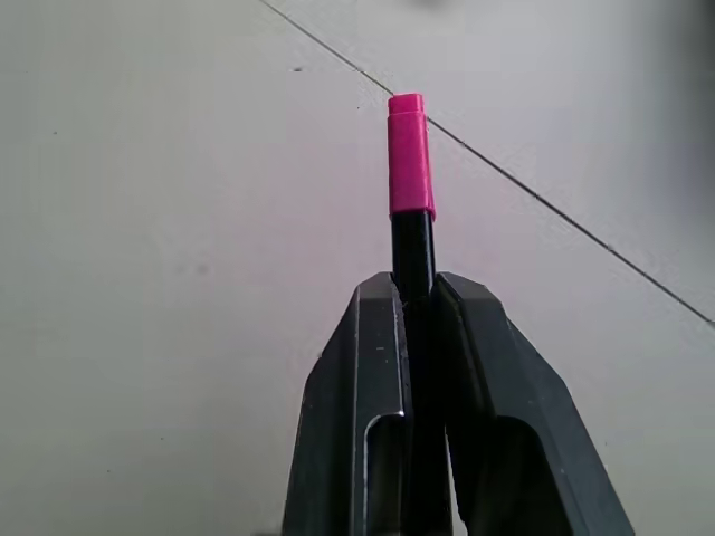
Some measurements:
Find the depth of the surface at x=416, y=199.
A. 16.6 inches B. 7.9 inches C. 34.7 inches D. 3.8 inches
D
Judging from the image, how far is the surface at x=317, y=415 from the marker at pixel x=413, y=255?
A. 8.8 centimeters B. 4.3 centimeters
B
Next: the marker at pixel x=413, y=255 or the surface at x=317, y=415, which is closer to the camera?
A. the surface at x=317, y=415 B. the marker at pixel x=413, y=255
A
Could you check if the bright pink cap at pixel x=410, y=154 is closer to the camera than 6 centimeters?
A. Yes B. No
B
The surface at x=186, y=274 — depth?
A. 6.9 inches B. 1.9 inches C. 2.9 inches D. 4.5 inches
A
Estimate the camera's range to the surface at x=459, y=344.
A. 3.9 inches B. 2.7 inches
B
